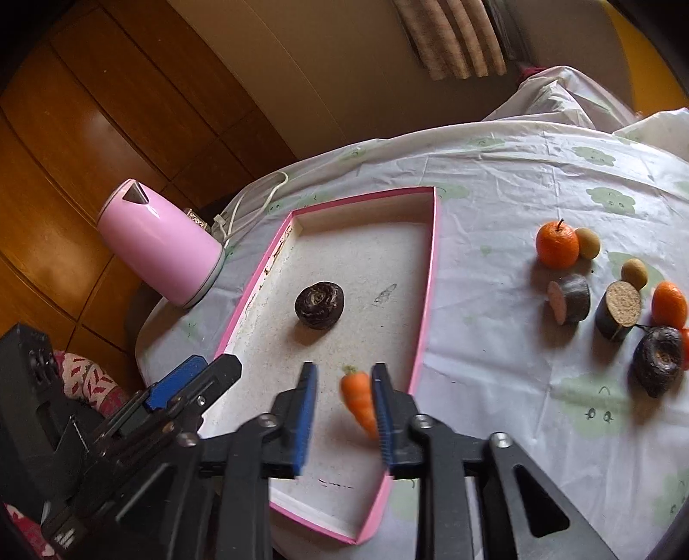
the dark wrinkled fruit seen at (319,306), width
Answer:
4.3cm
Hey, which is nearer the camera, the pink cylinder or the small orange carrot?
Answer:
The small orange carrot
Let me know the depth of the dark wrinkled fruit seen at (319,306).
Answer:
21.9cm
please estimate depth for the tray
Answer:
26.5cm
